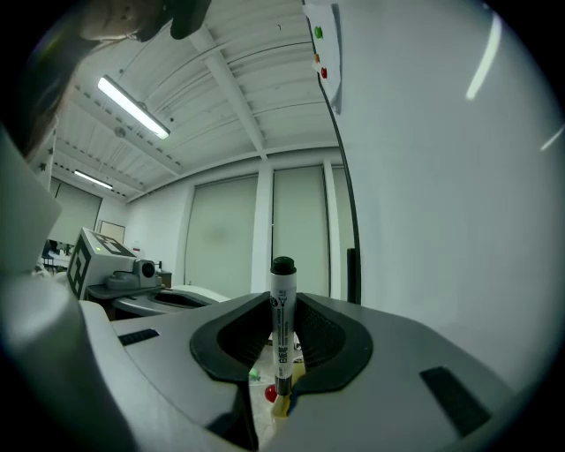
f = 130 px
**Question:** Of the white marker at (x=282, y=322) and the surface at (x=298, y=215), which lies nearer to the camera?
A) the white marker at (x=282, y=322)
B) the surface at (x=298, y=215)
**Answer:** A

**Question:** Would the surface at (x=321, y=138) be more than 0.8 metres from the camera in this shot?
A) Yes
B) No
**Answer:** A

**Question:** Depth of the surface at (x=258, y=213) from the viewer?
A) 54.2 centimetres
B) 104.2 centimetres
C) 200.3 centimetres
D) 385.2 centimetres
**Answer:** C

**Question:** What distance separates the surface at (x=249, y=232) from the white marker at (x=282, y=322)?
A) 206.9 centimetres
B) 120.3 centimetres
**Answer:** A

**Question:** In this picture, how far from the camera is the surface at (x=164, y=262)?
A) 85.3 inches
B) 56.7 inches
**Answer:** A

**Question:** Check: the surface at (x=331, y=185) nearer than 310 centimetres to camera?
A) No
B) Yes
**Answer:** B

